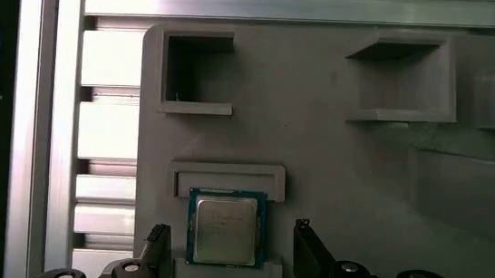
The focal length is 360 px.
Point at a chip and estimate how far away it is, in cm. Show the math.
Location: (225, 218)
Edge pixels: (187, 225), (263, 229)
Size in pixels = √((263 − 187)² + (229 − 225)²) = 76 px
Real size ≈ 3.7 cm
Depth = focal length × real size / size in pixels = 360 × 3.7 / 76 = 17.5 cm
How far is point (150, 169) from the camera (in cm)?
18.9
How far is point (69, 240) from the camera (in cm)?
19.6
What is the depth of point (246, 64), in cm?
19.1
